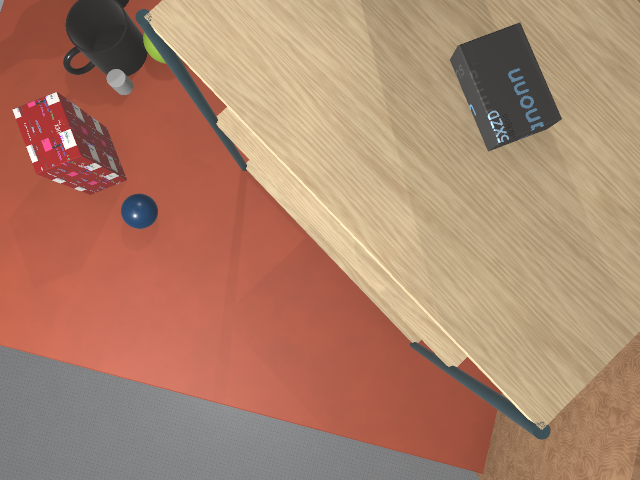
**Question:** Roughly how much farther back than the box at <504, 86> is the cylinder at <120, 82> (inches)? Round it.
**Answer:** approximately 19 inches

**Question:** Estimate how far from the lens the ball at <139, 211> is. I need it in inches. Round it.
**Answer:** approximately 31 inches

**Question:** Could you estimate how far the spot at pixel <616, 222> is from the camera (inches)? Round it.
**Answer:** approximately 14 inches

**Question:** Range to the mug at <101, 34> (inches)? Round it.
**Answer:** approximately 34 inches

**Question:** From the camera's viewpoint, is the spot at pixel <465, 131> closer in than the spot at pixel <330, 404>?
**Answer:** yes

